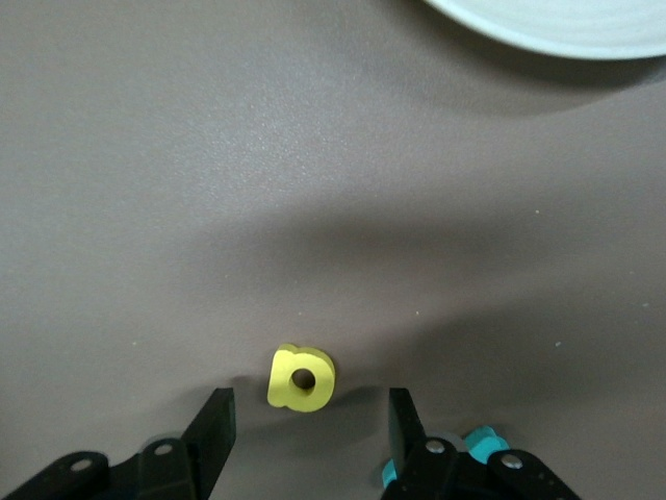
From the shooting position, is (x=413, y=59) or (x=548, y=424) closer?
(x=413, y=59)

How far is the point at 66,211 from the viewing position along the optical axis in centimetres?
15.6

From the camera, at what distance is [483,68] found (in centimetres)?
14.5

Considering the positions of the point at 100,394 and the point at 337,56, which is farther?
the point at 100,394

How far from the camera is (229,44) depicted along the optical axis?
0.146 metres

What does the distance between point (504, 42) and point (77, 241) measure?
17.8 cm

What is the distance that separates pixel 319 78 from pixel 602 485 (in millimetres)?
202

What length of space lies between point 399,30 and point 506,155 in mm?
60

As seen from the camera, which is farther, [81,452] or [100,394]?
[100,394]

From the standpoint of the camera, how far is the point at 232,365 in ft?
0.540

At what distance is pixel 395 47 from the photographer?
0.474ft

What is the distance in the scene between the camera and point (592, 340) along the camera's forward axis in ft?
0.524

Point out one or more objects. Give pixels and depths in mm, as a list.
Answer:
- teal letter [479,447]: 161 mm

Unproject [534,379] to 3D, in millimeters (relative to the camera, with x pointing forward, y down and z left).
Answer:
(163, 51, -81)

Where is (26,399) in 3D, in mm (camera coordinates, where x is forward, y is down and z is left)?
(169, 61, 131)

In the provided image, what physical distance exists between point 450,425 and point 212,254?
0.392 ft

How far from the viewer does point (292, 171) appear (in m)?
0.152

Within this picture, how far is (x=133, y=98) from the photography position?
149 mm
